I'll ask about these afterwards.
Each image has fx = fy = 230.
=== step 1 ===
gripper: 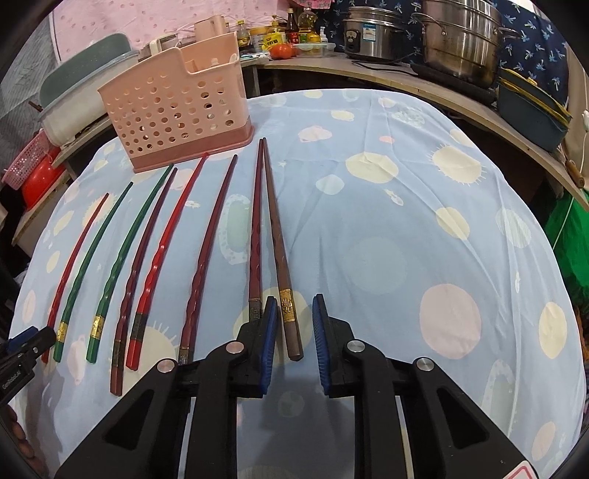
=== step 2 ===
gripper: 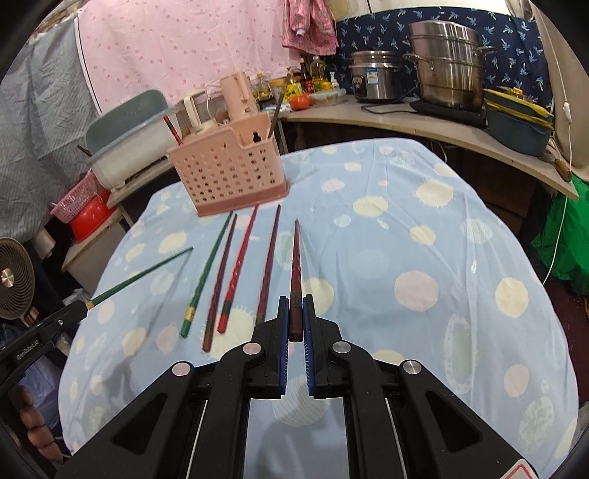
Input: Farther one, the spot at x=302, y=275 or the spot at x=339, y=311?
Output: From the camera's viewpoint, the farther of the spot at x=302, y=275 and the spot at x=339, y=311 is the spot at x=302, y=275.
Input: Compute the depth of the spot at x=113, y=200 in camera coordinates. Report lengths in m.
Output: The spot at x=113, y=200 lies at roughly 0.579 meters from the camera.
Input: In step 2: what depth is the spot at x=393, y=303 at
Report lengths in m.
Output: The depth at the spot at x=393, y=303 is 0.199 meters.
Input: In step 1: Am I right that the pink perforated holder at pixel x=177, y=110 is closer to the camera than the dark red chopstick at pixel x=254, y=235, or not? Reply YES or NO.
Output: NO
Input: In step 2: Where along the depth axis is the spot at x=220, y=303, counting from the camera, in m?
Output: Along the camera's viewing axis, the spot at x=220, y=303 is 0.249 meters out.
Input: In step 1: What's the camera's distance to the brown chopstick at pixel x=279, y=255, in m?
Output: The image puts the brown chopstick at pixel x=279, y=255 at a depth of 0.149 meters.
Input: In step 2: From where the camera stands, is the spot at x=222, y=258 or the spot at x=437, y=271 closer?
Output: For the spot at x=222, y=258 versus the spot at x=437, y=271, closer to the camera is the spot at x=437, y=271.
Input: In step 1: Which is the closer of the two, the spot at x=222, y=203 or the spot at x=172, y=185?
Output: Between the spot at x=222, y=203 and the spot at x=172, y=185, the one more in the foreground is the spot at x=222, y=203.
